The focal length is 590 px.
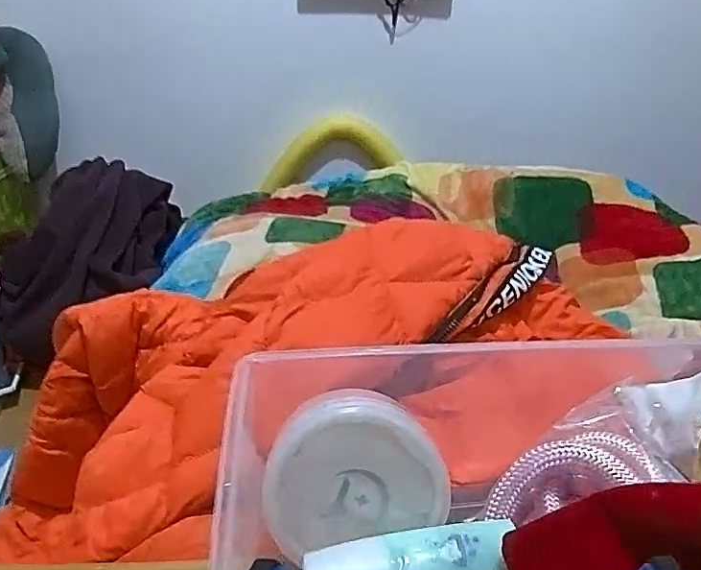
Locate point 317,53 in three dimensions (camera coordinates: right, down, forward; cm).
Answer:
(-11.5, -66.4, 159.8)

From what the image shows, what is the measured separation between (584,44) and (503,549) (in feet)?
5.672

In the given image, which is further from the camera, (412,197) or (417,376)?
(412,197)

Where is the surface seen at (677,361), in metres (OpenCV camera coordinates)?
(0.136, 0.028, 0.218)

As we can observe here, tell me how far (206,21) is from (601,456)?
1.675 m

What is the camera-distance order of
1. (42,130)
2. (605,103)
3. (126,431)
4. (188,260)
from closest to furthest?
(126,431), (188,260), (42,130), (605,103)

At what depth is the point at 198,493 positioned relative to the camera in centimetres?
26.6

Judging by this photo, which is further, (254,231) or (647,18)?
(647,18)

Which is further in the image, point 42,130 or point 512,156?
point 512,156

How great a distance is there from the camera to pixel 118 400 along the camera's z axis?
39.3 centimetres

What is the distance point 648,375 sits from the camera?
0.720ft

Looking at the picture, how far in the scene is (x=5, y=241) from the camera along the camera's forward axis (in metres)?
1.152

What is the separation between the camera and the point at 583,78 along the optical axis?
1.611m

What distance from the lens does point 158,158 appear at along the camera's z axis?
5.606ft

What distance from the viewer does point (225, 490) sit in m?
0.157

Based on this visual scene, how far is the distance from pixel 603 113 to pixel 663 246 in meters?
1.094

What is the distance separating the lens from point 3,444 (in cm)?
72.8

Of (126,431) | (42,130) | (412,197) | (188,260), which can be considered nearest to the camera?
(126,431)

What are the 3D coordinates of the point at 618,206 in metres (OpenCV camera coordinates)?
(0.404, -0.135, 0.846)

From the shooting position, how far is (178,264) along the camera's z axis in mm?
829

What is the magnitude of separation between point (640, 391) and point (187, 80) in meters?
1.664

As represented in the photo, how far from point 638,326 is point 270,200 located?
2.123 feet

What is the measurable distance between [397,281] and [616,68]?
5.239 ft
